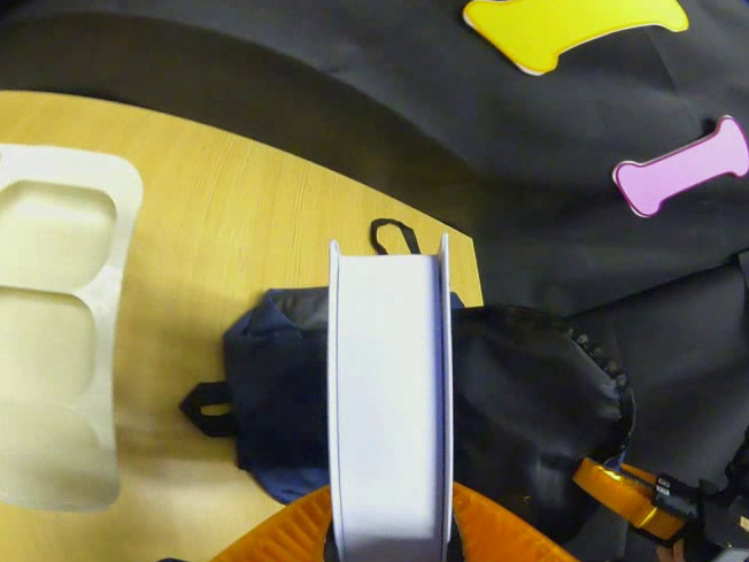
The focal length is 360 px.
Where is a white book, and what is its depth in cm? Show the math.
Position in the image: (390, 385)
Opposite edges: (330, 445), (452, 443)
Span in pixels = sqrt((452 - 330)**2 + (445 - 443)**2) = 122 px
Real span ~ 3.9 cm
Depth = focal length * real span / span in pixels = 360 * 3.9 / 122 = 11.5 cm
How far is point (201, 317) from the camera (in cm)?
34.3
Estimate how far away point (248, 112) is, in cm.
35.6
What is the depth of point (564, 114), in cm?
35.5
